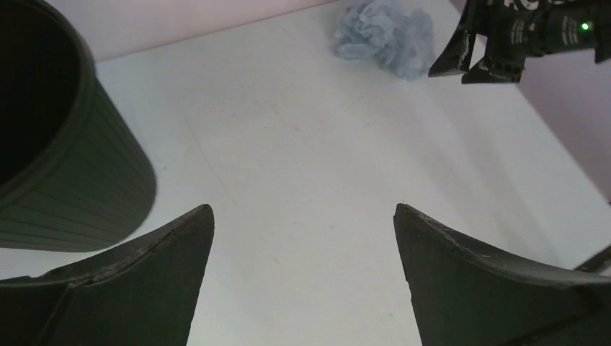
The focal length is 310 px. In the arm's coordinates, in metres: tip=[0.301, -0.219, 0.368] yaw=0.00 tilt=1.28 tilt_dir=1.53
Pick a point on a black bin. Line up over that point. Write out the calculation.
Black bin: at (77, 176)
Spot straight below the gripper: (276, 274)
Offset right in the picture ≈ -0.185 m
Offset up in the picture ≈ 0.063 m
Picture right, in the arm's axes = (cos(yaw), sin(yaw)) = (cos(0.00), sin(0.00)) = (1.000, 0.000)
Picture up, in the arm's axes = (-sin(yaw), cos(yaw)) = (0.000, 1.000)
Move = offset right × picture right + offset up × picture up = -0.185 × (1.000, 0.000) + 0.063 × (0.000, 1.000) = (-0.185, 0.063) m
Goal = tip + move = (0.301, -0.219) + (-0.185, 0.063) = (0.116, -0.156) m
Length of the move = √((-0.185)² + 0.063²) = 0.195 m
Lined up already (within 0.02 m)? 0.195 ≥ 0.02, so no
